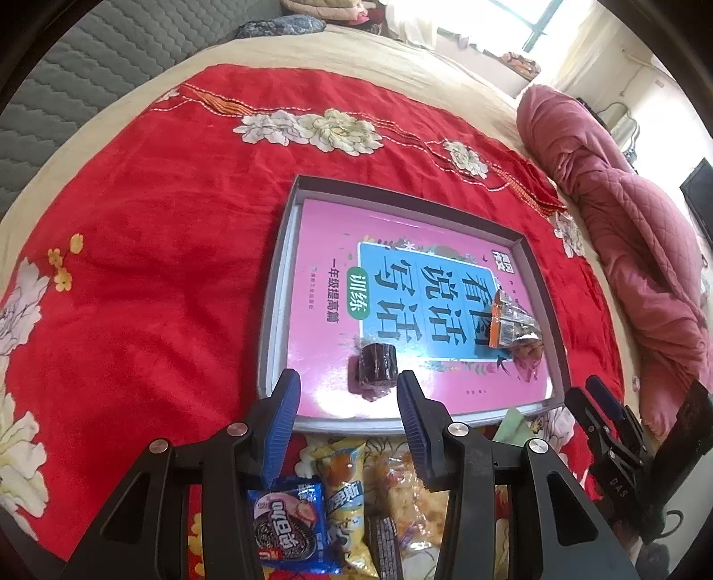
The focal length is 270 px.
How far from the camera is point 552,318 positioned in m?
0.260

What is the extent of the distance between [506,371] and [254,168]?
1.118 feet

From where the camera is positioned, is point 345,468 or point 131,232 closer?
point 345,468

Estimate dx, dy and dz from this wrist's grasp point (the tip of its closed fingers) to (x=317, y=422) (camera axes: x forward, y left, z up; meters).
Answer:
(0.032, 0.021, -0.039)

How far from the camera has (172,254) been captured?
0.638ft

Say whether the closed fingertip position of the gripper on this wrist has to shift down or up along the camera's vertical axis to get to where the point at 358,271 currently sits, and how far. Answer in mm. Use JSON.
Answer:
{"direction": "up", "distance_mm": 65}

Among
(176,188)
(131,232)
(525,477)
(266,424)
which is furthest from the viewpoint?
(176,188)

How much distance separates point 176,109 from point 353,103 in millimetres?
299

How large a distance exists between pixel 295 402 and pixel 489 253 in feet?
1.004

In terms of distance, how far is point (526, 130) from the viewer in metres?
0.555

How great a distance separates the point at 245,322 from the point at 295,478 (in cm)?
11.7

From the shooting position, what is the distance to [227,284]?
0.666 feet

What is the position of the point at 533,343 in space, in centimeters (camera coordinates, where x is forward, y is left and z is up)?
(23.1, -18.3, -3.8)

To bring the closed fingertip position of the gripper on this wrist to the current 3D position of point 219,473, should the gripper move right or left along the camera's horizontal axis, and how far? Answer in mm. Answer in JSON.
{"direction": "left", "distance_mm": 33}

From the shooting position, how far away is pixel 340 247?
25.2 centimetres

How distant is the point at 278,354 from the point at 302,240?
109 millimetres

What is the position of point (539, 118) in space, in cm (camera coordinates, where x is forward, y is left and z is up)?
(48.9, -52.1, 51.7)

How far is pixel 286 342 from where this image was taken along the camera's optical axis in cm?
19.6

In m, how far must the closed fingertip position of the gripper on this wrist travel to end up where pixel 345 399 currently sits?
0.067

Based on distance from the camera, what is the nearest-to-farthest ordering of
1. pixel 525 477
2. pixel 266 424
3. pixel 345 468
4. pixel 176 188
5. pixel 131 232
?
pixel 525 477 < pixel 266 424 < pixel 345 468 < pixel 131 232 < pixel 176 188

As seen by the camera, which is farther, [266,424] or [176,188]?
[176,188]

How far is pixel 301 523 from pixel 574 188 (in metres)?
0.898

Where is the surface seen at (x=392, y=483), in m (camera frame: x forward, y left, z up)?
(0.152, -0.027, -0.117)

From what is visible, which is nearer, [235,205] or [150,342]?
[150,342]

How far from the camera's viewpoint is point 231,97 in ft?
1.061

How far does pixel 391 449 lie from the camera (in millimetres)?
176

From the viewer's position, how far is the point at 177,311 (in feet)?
0.610
